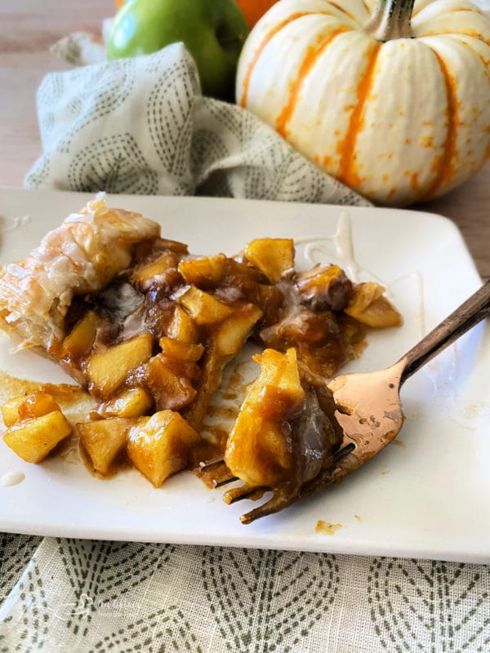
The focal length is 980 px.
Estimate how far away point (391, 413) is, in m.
0.361
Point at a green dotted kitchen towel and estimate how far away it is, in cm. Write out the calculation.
Position in the image: (165, 136)
Edges: (37, 107), (366, 202)
Apparent span = √((366 - 37)² + (202 - 107)²) = 342 px
Physical span ≈ 16.0 cm
Depth = focal length × physical span / apparent span = 980 × 16.0 / 342 = 45.8 cm
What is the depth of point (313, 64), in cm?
44.6
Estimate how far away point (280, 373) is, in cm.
33.9
